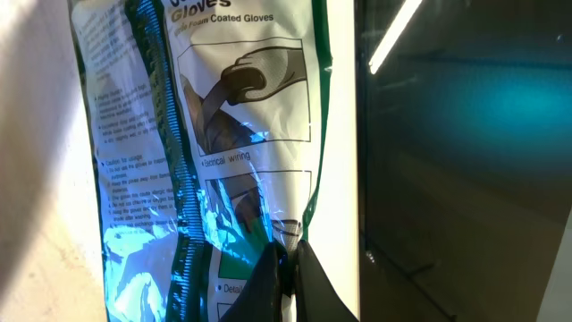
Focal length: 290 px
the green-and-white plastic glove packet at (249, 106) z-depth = 9 centimetres
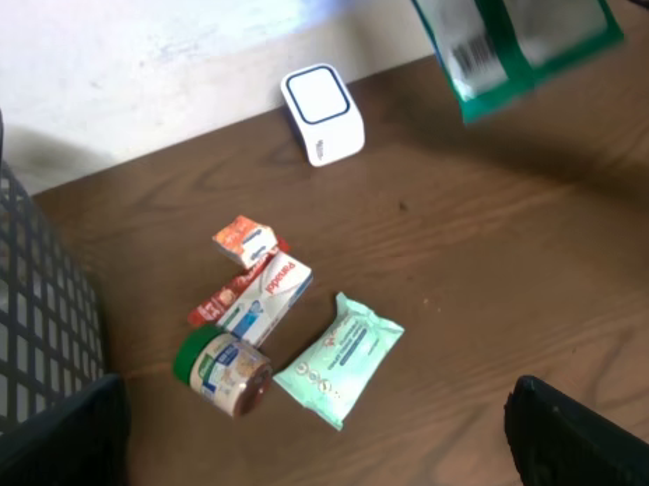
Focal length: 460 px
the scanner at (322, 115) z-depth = 63 centimetres
